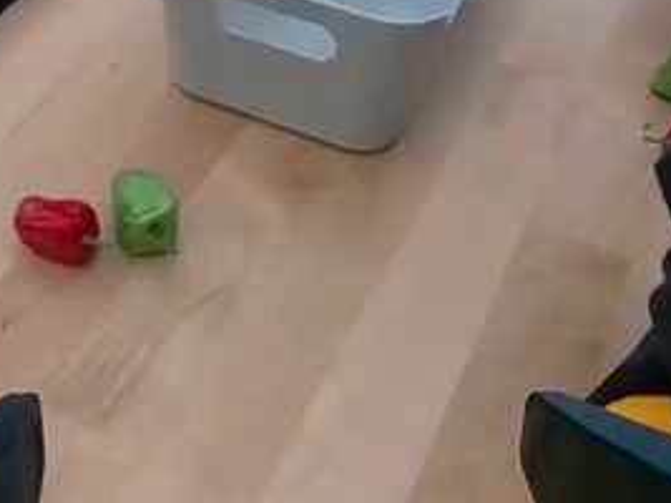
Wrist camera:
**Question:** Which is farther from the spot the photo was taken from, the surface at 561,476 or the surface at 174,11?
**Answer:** the surface at 174,11

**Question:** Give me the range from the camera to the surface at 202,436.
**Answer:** approx. 30.0 centimeters

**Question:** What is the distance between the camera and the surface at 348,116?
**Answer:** approx. 38.7 centimeters

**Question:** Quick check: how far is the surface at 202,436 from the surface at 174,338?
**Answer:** approx. 4.6 centimeters

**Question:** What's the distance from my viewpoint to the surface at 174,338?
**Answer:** approx. 32.6 centimeters

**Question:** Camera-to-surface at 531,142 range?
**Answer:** approx. 42.9 centimeters

